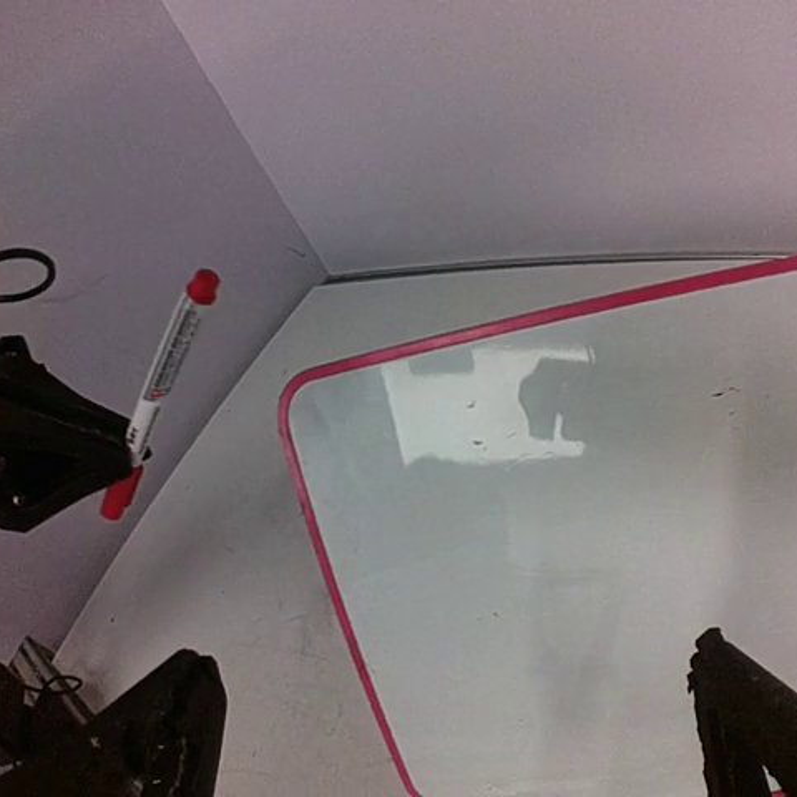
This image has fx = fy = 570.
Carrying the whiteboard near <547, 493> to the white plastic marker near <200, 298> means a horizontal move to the left in the frame.
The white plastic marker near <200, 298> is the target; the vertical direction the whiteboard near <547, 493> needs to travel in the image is up.
